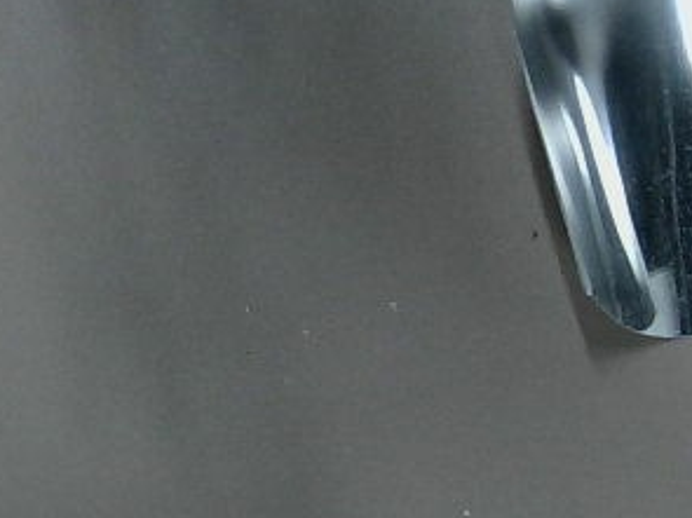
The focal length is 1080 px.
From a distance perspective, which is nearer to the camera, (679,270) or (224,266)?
(679,270)

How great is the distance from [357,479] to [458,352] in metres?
0.047

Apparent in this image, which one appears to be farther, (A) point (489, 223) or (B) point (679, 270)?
(A) point (489, 223)

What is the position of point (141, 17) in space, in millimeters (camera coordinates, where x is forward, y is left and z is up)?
(334, 62, 73)

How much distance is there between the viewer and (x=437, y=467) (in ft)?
1.013

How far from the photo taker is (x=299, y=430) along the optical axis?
1.027ft

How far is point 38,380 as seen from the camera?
12.61 inches

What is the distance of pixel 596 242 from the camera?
11.80 inches

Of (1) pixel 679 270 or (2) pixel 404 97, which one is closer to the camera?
(1) pixel 679 270

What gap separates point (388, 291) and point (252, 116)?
0.219 ft

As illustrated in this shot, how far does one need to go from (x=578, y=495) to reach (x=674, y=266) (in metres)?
0.070

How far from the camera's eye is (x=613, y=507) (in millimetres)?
304

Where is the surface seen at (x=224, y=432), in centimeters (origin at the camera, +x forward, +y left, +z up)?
(31.4, 3.6, -5.1)

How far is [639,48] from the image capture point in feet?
0.958

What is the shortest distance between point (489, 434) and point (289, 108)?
0.113m

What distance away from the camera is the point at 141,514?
31.3cm

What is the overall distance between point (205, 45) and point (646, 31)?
127 millimetres

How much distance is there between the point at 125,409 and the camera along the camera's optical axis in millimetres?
317

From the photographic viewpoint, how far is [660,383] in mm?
308

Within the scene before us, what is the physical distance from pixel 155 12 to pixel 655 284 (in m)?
0.167

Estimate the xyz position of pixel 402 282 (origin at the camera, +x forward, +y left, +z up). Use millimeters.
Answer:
(317, -16, -7)
